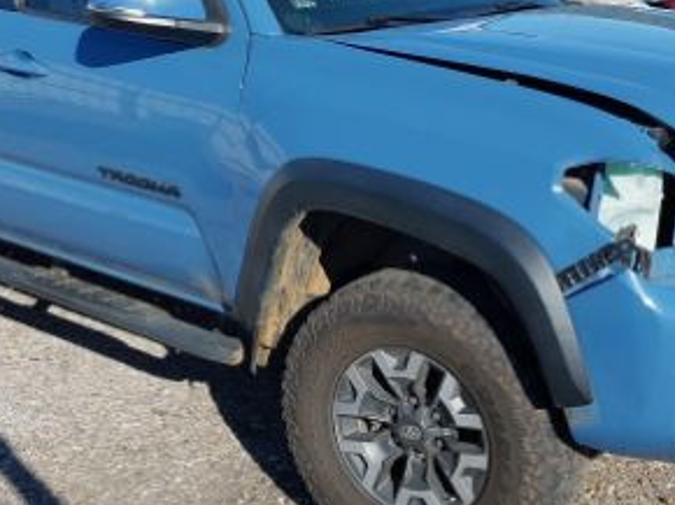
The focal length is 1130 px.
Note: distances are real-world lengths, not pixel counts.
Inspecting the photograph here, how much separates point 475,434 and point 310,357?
1.67ft

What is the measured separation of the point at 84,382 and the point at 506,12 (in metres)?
2.11

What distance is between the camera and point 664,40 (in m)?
3.29

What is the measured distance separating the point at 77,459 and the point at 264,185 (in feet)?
4.32

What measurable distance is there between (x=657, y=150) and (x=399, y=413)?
0.97 metres

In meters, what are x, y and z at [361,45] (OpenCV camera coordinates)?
(0.07, -0.57, 3.10)

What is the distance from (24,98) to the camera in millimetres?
3724

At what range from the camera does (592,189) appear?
2678mm

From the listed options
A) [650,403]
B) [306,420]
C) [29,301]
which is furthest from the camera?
[29,301]

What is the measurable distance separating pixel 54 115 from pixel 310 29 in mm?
942

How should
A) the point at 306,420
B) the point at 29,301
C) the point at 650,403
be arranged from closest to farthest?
the point at 650,403
the point at 306,420
the point at 29,301

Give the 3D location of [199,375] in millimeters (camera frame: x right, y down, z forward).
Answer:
(-538, 478, 4408)

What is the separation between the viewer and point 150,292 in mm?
3937

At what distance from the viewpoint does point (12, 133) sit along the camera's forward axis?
3.82m

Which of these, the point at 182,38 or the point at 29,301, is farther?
the point at 29,301

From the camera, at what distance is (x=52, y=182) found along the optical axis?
3.76 m

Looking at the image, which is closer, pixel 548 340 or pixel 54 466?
pixel 548 340

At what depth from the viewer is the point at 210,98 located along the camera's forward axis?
3.21 meters

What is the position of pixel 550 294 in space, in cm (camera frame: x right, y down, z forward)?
(49, 10, 261)

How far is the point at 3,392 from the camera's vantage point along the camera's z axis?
4.30 m

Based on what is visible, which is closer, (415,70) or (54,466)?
(415,70)

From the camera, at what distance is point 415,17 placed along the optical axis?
349cm

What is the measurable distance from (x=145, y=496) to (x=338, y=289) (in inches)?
38.9
